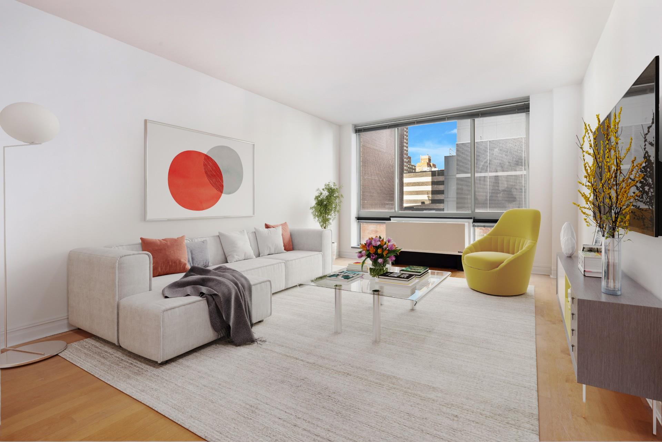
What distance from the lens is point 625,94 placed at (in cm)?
230

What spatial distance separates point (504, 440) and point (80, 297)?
321cm

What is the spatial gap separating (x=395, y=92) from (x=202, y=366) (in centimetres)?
441

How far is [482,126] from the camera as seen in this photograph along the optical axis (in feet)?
19.5

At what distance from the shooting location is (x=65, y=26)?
3.13 meters

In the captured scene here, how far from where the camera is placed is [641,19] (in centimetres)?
222

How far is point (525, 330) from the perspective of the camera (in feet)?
9.96

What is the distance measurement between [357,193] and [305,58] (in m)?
3.69

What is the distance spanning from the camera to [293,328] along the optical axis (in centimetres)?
310

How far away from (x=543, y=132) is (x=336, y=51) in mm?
3502

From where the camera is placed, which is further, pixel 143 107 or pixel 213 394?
pixel 143 107

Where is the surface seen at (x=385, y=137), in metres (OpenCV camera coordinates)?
(1.09, -1.66, 7.00)

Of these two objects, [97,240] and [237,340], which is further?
[97,240]

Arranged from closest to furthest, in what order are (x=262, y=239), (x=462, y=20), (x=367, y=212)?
(x=462, y=20) < (x=262, y=239) < (x=367, y=212)

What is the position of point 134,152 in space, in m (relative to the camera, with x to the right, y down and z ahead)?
(-2.07, -0.72, 3.68)

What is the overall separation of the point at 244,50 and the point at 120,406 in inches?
134

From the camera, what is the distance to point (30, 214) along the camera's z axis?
9.58ft

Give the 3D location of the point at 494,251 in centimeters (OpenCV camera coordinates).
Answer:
(217, 41, 465)

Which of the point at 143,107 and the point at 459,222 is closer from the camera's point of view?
the point at 143,107

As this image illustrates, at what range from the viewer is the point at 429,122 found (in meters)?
6.41

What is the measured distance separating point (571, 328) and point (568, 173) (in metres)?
3.60

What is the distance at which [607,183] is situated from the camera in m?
2.26

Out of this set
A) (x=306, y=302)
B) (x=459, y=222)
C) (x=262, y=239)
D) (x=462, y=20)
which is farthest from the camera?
(x=459, y=222)
